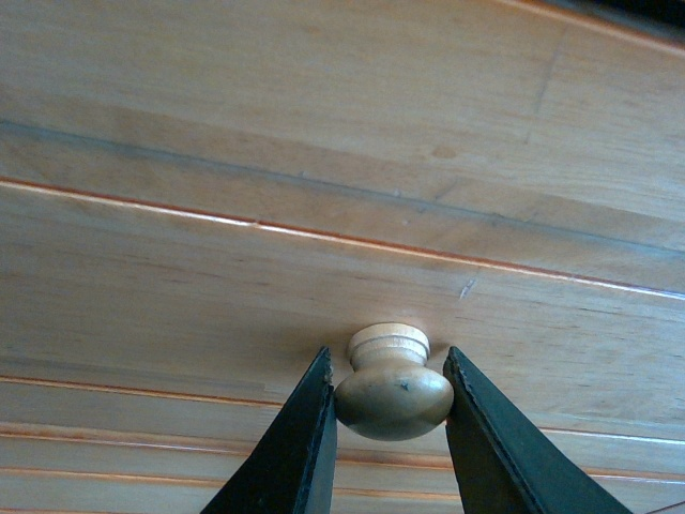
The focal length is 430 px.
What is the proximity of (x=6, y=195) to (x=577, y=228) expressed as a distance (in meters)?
0.094

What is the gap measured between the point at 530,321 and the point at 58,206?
3.66 inches

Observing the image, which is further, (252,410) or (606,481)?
(606,481)

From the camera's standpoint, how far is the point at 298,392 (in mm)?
82

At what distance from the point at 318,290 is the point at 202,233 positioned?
0.024 metres

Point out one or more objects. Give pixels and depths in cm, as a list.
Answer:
- round pale wooden knob (393, 395): 8.0 cm
- wide honey-coloured wooden drawer (215, 267): 7.8 cm

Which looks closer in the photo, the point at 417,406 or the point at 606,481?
the point at 417,406

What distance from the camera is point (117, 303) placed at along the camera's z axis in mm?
86

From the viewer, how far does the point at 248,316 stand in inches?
3.52

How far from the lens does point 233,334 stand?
95mm

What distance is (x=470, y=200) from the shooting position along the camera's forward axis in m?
0.068

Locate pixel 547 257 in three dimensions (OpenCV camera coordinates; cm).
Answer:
(3.8, -0.1, 7.8)

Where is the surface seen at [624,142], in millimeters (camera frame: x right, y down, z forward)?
(41, -17, 61)

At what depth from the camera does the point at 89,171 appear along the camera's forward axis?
0.209 feet

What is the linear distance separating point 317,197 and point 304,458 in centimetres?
4.1

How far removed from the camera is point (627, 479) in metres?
0.180

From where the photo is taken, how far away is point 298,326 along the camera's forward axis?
9.3 cm

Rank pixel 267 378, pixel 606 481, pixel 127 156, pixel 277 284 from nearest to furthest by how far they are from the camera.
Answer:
pixel 127 156 → pixel 277 284 → pixel 267 378 → pixel 606 481
